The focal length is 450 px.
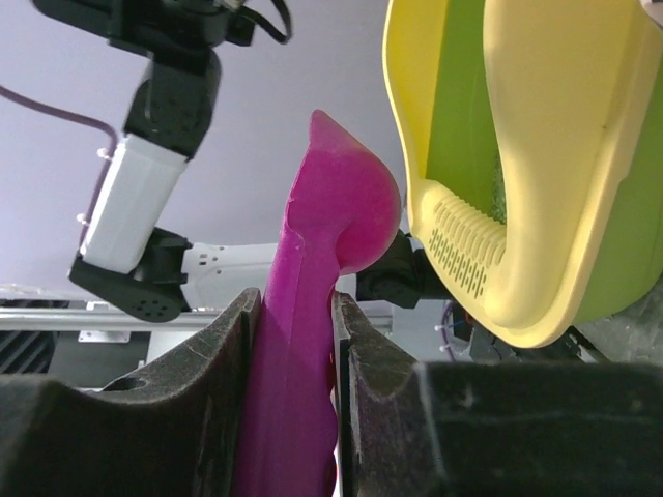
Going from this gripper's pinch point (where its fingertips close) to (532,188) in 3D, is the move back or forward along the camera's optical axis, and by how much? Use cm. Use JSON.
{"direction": "forward", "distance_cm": 9.3}

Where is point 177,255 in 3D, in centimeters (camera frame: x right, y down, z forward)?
(-17.2, 0.7, 49.5)

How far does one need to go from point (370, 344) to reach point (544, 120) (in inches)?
7.16

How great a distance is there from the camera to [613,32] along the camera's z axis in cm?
21.0

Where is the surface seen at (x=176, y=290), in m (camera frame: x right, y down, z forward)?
(-0.171, 0.046, 0.489)

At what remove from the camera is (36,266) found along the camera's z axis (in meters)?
0.870

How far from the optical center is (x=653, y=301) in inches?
11.66

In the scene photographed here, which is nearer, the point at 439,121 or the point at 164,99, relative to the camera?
the point at 164,99

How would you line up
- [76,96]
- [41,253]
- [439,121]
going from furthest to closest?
[41,253] → [76,96] → [439,121]

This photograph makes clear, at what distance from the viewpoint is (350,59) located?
0.713m

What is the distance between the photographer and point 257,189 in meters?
0.791

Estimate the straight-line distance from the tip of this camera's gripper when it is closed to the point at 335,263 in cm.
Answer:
1.8

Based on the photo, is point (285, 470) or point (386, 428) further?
point (285, 470)

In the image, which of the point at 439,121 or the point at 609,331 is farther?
the point at 439,121

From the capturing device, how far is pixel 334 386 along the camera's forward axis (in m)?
0.110

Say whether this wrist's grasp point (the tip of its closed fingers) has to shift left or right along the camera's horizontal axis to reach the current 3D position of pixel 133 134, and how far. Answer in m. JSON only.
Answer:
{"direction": "left", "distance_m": 0.145}

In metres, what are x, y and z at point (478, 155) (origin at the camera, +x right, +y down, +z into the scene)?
(0.155, -0.098, 0.481)

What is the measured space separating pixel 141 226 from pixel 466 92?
35.3 cm

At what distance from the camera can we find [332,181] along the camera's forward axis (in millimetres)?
175

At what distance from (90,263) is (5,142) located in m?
0.485

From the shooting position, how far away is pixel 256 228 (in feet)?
2.696

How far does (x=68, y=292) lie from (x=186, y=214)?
326mm

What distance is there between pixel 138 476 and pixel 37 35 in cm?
84.4

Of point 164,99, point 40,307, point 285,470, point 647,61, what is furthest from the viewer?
point 40,307

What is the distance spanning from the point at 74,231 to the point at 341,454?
2.930ft

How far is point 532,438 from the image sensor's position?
3.2 centimetres

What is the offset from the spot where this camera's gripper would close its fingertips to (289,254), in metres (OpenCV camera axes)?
(-0.003, -0.016, 0.000)
